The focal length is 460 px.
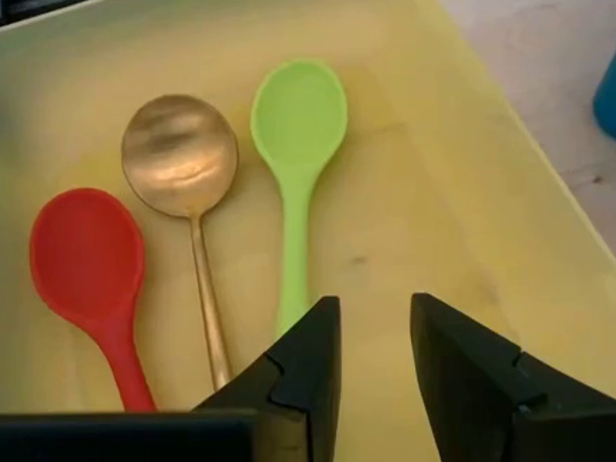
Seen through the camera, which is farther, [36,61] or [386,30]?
[386,30]

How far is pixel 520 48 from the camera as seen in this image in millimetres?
219

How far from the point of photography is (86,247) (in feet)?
0.590

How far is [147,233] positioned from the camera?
19.9 centimetres

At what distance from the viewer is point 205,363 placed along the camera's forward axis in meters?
0.175

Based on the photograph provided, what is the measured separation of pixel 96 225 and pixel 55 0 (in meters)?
0.137

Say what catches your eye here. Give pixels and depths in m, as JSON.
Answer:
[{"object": "green spoon", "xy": [295, 127], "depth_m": 0.190}, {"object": "brown spoon", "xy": [180, 150], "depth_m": 0.195}, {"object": "yellow tray", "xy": [510, 226], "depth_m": 0.182}, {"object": "red spoon", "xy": [92, 277], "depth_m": 0.175}]

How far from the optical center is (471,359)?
0.070m

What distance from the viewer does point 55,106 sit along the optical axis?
211mm

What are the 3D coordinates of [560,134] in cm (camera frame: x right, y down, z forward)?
(11.2, -4.3, 19.7)

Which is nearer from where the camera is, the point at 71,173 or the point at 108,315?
the point at 108,315

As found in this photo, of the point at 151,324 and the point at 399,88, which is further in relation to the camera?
the point at 399,88

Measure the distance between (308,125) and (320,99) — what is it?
0.043 feet

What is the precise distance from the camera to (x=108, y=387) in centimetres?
17.4

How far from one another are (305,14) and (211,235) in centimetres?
11.4

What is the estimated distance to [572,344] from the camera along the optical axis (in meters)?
0.163

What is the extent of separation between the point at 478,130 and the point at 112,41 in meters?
0.163

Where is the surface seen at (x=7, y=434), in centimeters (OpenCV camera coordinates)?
(-2.3, 1.6, 3.7)
